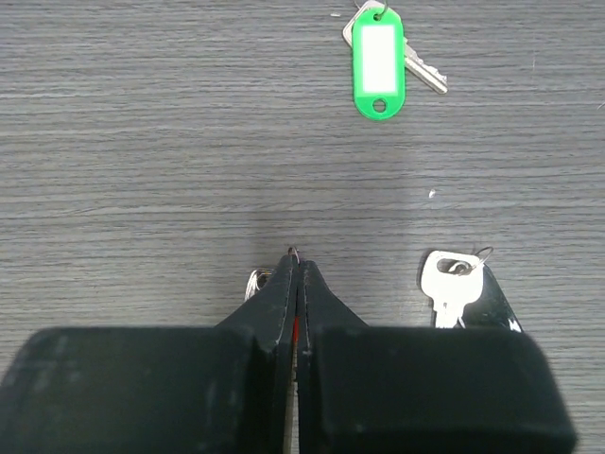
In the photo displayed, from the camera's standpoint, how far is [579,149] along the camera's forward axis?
0.524ft

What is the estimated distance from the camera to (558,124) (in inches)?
6.33

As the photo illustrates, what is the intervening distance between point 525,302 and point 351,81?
0.394ft

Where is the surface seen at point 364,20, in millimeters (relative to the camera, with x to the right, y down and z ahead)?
(27, -91, 162)

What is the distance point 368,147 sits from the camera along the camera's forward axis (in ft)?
0.53

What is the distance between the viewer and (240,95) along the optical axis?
16.2 centimetres

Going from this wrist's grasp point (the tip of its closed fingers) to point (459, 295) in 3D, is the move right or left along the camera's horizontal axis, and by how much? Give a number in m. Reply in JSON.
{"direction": "right", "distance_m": 0.067}

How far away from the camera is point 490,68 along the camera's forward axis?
0.16 meters

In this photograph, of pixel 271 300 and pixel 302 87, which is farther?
pixel 302 87

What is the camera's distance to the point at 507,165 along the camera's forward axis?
0.16 metres

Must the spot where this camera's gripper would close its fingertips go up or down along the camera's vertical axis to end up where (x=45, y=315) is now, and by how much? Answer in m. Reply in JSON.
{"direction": "down", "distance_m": 0.020}

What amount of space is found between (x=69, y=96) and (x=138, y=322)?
0.10 meters

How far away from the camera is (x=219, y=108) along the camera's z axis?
0.16m

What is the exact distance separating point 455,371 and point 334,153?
135 mm

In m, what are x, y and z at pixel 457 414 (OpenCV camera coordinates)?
(0.012, 0.015, 0.030)

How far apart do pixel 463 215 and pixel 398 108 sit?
54 mm

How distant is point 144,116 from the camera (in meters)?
0.16

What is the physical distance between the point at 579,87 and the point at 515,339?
0.18 m

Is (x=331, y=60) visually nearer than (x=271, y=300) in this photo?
No

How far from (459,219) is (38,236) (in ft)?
0.59

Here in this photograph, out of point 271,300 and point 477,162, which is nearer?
point 271,300

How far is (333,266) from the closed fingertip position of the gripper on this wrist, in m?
0.02

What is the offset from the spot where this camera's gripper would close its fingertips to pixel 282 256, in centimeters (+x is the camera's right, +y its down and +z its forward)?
(-0.6, -0.5, 0.5)

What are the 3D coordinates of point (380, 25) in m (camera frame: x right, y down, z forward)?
(0.033, -0.088, 0.160)

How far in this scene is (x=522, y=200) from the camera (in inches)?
6.22
